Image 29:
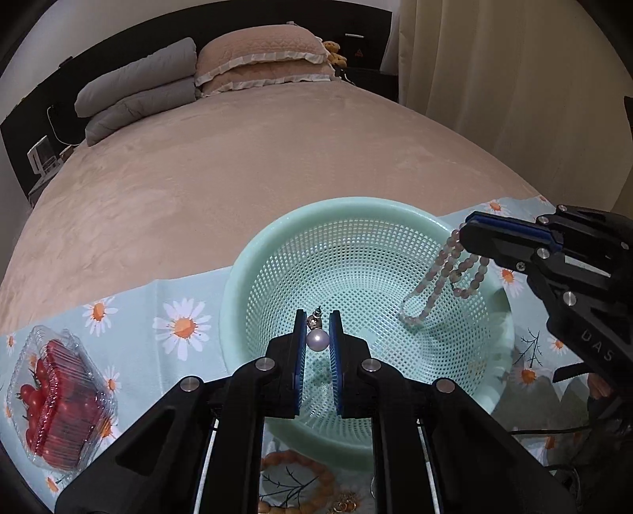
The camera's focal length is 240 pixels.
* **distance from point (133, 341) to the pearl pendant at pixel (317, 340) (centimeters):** 20
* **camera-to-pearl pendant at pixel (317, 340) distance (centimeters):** 11
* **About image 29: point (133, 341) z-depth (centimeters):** 18
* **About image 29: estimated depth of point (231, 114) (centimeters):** 61
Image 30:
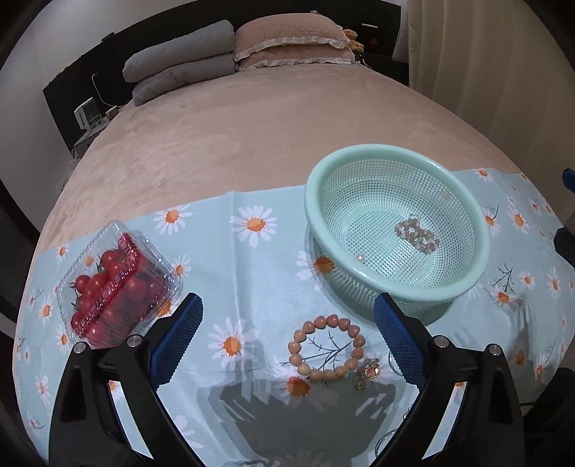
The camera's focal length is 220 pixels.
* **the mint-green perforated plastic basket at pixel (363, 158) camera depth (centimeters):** 26
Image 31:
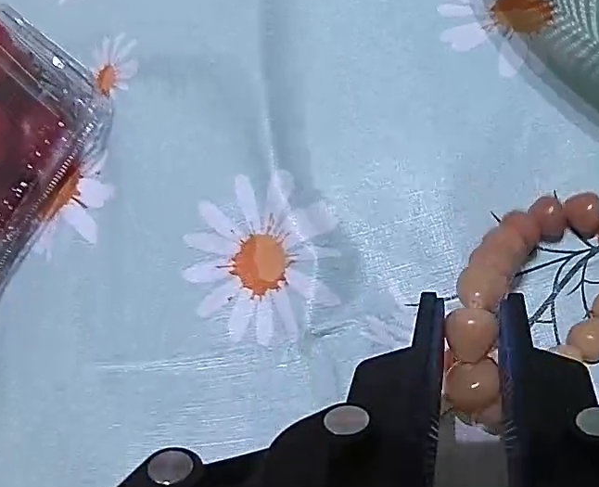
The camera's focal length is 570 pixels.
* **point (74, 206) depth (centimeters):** 21
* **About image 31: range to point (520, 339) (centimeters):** 10
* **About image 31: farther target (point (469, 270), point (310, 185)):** point (310, 185)
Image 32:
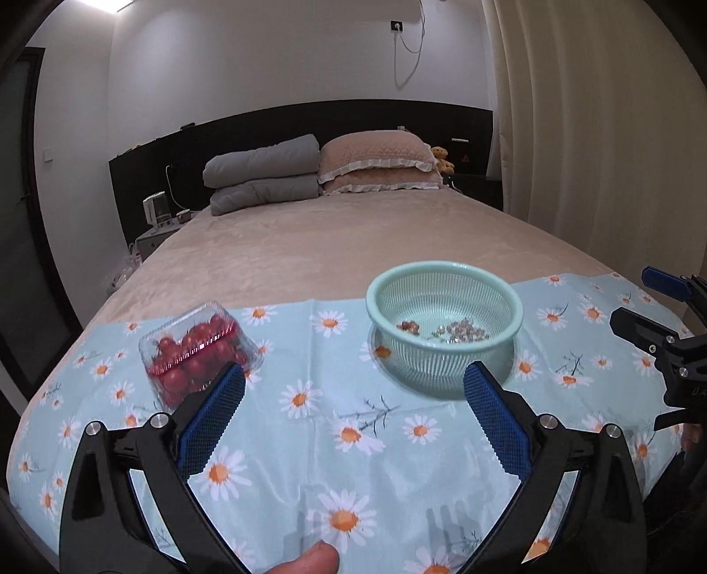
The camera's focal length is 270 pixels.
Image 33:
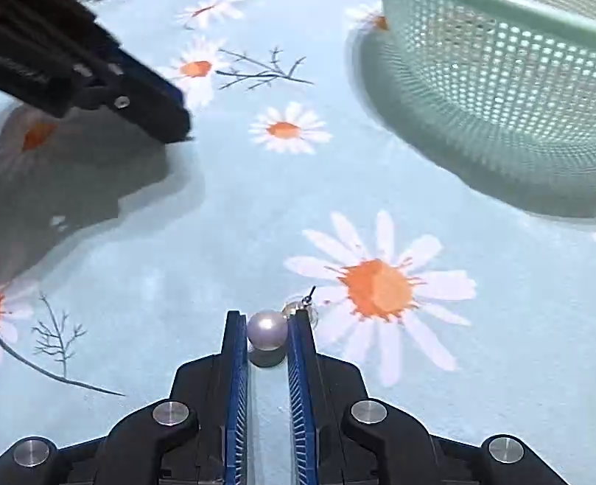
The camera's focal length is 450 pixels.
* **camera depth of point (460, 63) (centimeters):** 18
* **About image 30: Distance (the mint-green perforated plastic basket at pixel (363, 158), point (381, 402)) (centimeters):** 28
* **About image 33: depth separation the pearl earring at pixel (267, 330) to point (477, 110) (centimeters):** 7
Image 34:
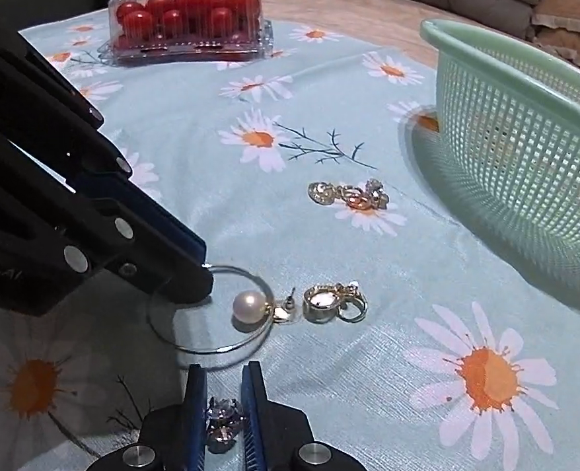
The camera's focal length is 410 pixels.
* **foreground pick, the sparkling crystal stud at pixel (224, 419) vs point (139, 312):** sparkling crystal stud at pixel (224, 419)
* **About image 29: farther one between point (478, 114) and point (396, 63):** point (396, 63)
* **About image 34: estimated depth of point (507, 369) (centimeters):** 13
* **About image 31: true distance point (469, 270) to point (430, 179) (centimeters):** 4
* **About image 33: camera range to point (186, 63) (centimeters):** 25
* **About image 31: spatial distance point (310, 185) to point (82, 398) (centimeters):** 11
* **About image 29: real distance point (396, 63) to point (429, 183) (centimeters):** 152
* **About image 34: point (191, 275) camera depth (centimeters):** 13
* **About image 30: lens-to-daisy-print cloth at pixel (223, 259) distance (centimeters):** 25
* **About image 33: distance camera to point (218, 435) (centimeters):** 7
